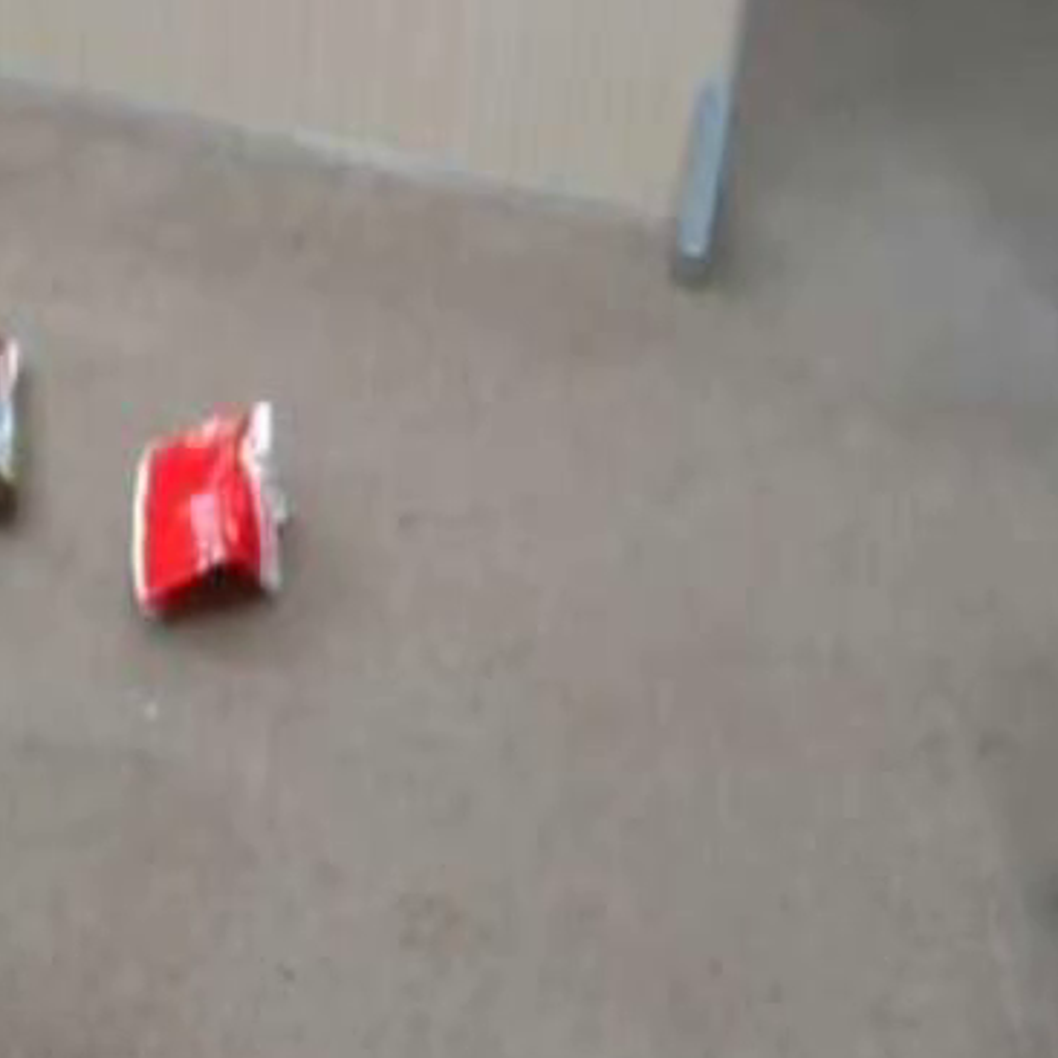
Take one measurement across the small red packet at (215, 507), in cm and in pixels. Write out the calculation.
Physical span ≈ 9.6 cm
Edge pixels: (134, 518), (283, 499)
Span in pixels = √((283 − 134)² + (518 − 499)²) = 150 px
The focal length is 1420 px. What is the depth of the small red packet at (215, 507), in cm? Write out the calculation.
Distance = focal length × physical span / span in pixels = 1420 × 9.6 / 150 = 90.9 cm
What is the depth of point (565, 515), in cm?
100.5
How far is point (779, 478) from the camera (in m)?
1.090
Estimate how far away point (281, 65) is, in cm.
146.7
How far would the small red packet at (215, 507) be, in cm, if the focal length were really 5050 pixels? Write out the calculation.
Distance = focal length × physical span / span in pixels = 5050 × 9.6 / 150 = 323.2 cm
